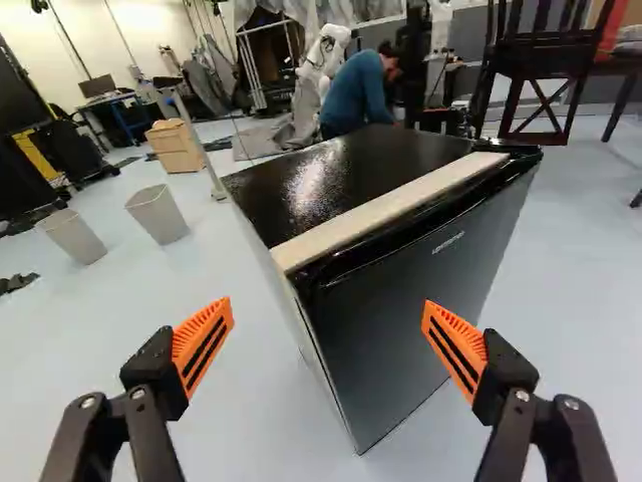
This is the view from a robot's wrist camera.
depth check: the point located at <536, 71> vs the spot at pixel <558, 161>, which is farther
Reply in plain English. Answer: Probably the spot at pixel <558, 161>.
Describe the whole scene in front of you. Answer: A small fridge with a dark front and a glossy black top stands on a pale floor, just beyond my two orange gripper fingers. Behind it, a person in a blue top is bent over near a white robot arm. Two pale bins and a light wooden box are off to the left, and dark wooden furniture stands at the upper right.
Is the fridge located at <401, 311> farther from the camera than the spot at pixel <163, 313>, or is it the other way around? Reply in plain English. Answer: The spot at pixel <163, 313>, it's more distant.
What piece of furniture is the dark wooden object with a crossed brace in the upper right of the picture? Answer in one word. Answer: Chair
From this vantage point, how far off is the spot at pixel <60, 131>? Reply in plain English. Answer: Roughly 10.3 feet from the viewpoint.
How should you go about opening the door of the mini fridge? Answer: Hook a fingertip behind the upper edge of the door and pull it outward slowly, so the fridge doesn't tip or slide.
